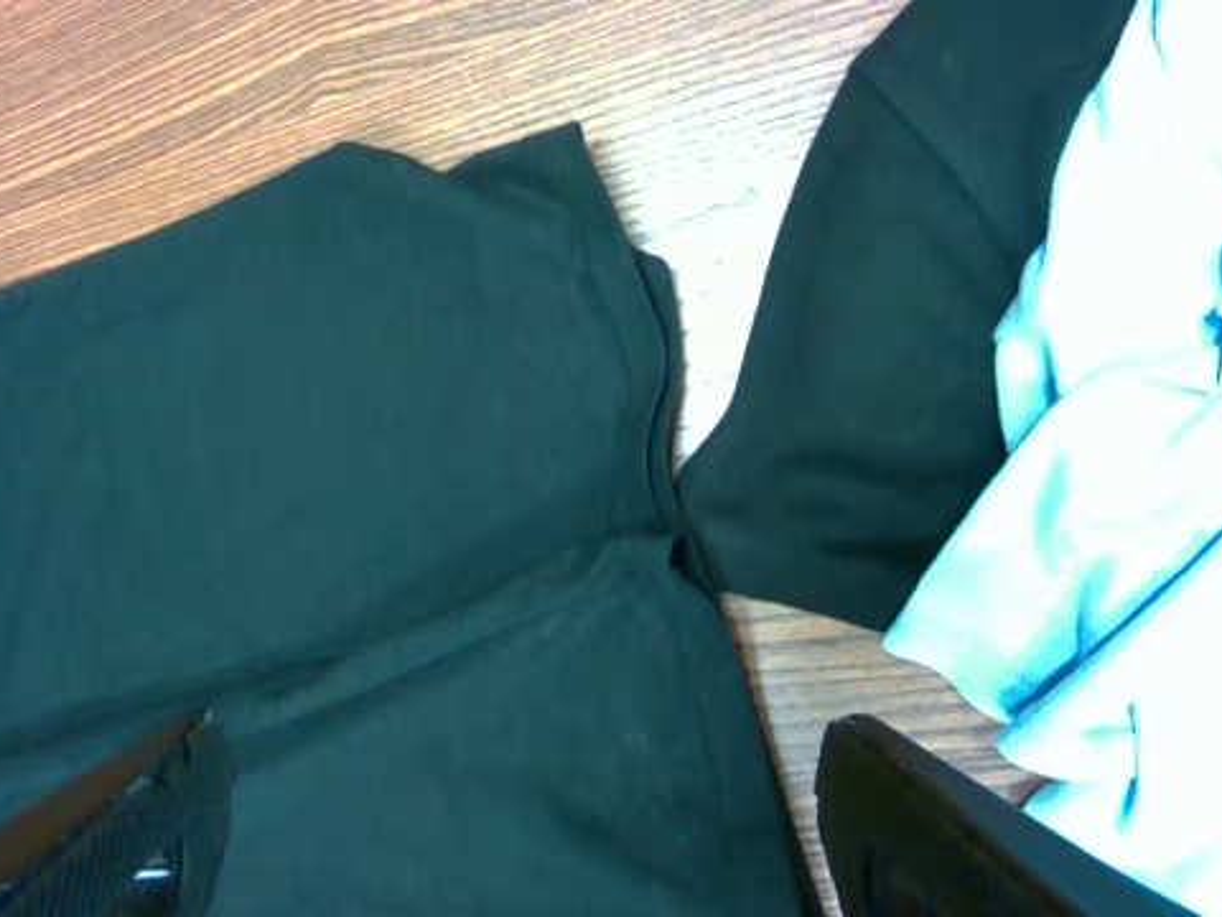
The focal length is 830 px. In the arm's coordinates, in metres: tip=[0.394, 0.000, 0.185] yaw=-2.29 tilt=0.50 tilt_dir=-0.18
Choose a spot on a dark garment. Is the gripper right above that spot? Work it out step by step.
Dark garment: pixel (849, 459)
Where the gripper would land: (680, 558)
Error right in the image ≈ 0.053 m
Error up in the image ≈ 0.034 m
Image right, in the arm's axes = (cos(yaw), sin(yaw)) = (cos(-2.29), sin(-2.29)) = (-0.659, -0.752)
Image up, in the arm's axes = (-sin(yaw), cos(yaw)) = (0.752, -0.659)
Move = error right × image right + error up × image up = 0.053 × (-0.659, -0.752) + 0.034 × (0.752, -0.659) = (-0.009, -0.062) m
New position = tip + move = (0.394, 0.000) + (-0.009, -0.062) = (0.385, -0.062) m
Distance to move = √((-0.009)² + (-0.062)²) = 0.063 m
Lined up (within 0.02 m)? 0.063 ≥ 0.02, so no
